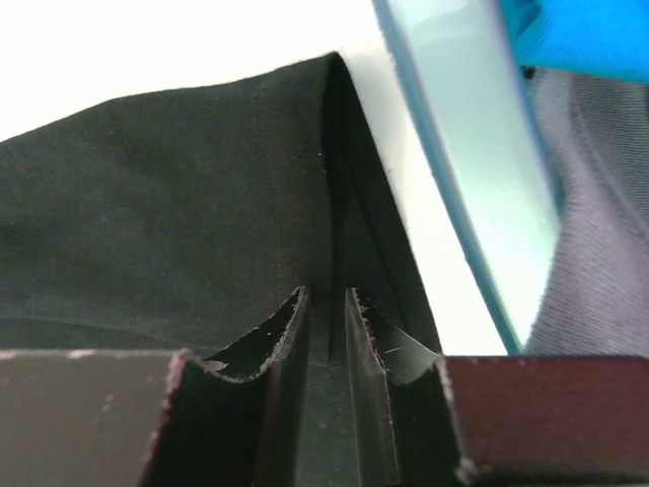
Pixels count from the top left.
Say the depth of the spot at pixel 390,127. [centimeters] 12.6 centimetres
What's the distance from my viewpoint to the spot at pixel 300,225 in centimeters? 13.9 centimetres
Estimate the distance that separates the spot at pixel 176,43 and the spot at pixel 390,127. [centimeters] 7.9 centimetres
